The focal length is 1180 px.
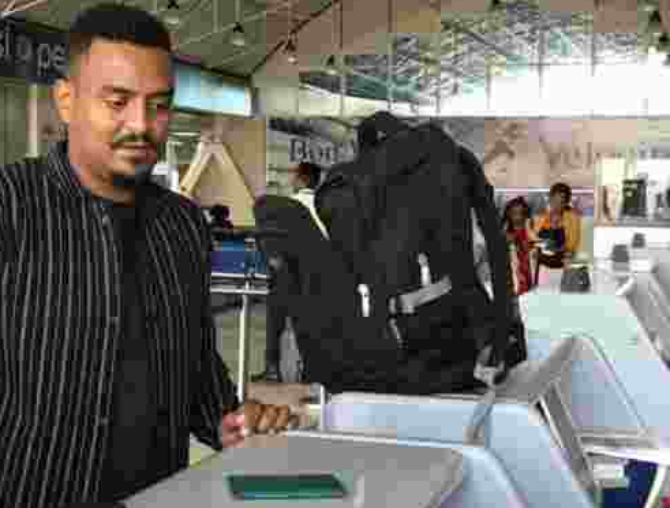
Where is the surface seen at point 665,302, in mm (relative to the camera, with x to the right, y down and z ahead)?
(1544, 227, 5791)

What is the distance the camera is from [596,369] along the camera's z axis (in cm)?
384

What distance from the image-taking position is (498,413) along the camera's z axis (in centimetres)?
213

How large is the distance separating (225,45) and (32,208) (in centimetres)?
2471

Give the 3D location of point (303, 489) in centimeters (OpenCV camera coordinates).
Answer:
(-4, 32, 162)

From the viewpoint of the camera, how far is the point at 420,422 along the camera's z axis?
6.94ft

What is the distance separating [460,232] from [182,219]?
47.2 inches

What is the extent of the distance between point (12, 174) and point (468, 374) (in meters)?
1.14

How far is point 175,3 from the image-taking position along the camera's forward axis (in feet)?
63.1

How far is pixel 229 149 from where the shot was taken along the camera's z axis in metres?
28.5

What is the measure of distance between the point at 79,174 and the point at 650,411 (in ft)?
9.80

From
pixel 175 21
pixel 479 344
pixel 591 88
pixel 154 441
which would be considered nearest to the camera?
pixel 154 441

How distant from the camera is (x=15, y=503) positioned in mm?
1884

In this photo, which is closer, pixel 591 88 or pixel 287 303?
pixel 287 303

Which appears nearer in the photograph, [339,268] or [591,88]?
[339,268]

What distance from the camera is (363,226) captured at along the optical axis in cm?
311

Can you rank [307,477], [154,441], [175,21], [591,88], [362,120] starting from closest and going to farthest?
[307,477], [154,441], [362,120], [175,21], [591,88]

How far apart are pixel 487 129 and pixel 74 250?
1006 inches

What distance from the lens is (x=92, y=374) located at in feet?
6.28

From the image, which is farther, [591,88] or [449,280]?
[591,88]

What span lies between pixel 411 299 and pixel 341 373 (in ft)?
0.95

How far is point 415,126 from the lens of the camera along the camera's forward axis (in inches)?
132

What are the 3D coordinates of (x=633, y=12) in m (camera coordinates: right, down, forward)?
(6.20, -5.05, 25.53)
